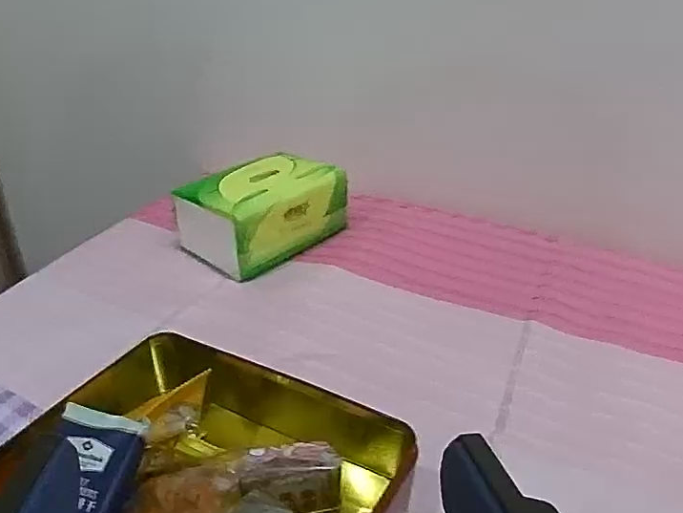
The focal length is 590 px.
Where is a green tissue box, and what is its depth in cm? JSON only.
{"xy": [249, 218], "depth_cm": 47.0}
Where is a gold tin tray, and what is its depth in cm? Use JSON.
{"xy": [254, 403], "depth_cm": 34.2}
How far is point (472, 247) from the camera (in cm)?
51.0
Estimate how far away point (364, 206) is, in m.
0.59
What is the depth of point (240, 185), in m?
0.50
